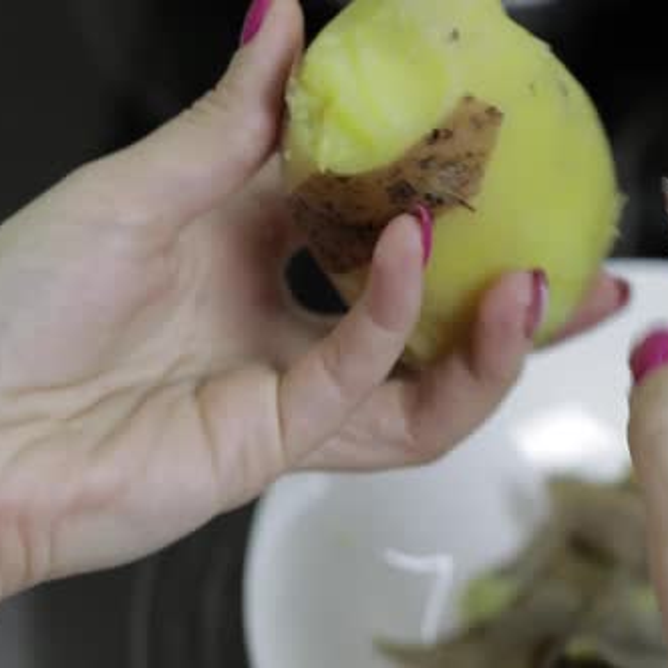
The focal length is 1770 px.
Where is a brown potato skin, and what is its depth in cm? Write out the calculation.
Pixel: (397, 188)
Opposite edges: (306, 240), (502, 123)
Apparent size = √((502 - 306)² + (240 - 123)²) = 228 px
Actual size ≈ 5.5 cm
Distance = focal length × actual size / apparent size = 1770 × 5.5 / 228 = 42.7 cm
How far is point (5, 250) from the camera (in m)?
0.46
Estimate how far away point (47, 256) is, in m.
0.46
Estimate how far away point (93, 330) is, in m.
0.48
